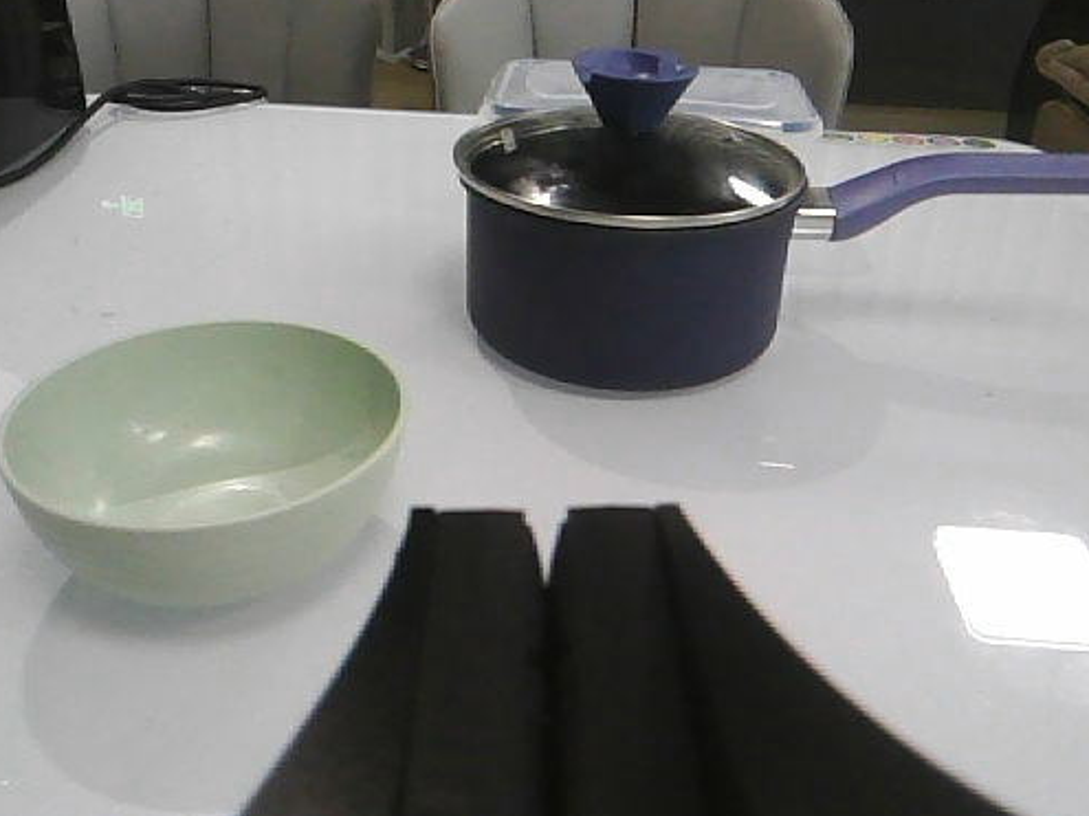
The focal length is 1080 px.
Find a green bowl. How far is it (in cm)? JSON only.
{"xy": [201, 454], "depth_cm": 45.9}
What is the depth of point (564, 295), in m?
0.494
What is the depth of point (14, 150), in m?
0.738
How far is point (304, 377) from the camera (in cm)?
45.0
